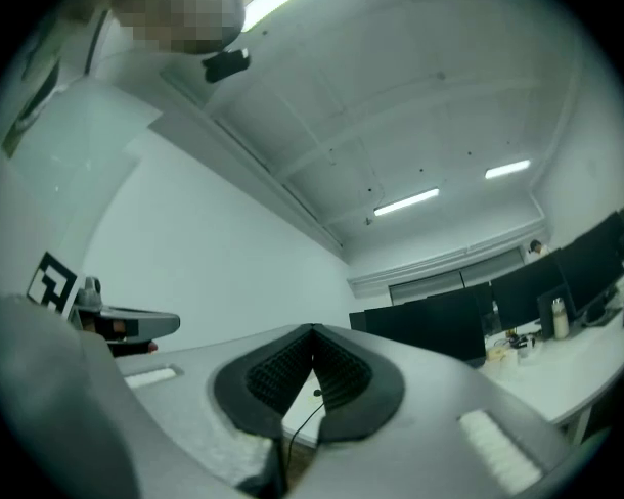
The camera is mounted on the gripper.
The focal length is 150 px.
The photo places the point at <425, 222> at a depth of 3.3 metres.
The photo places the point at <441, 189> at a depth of 2.7 metres.
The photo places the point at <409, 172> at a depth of 2.5 metres.
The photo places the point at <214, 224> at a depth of 1.2 metres.
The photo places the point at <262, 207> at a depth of 1.9 metres.
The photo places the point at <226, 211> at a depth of 1.4 metres.
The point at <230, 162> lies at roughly 1.9 metres from the camera.
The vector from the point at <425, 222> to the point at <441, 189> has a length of 0.9 metres.
